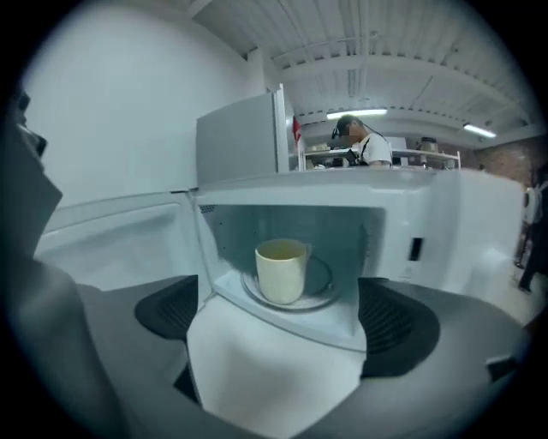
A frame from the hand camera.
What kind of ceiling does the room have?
A white ceiling with exposed beams

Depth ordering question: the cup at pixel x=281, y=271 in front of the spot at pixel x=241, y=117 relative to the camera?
Yes.

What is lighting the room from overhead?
Bright tube-style ceiling lights

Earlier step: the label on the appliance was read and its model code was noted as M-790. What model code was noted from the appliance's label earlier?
M-790

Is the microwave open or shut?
The microwave is open.

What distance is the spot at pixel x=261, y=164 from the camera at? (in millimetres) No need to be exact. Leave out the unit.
559

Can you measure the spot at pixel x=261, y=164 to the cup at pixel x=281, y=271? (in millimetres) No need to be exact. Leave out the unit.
504

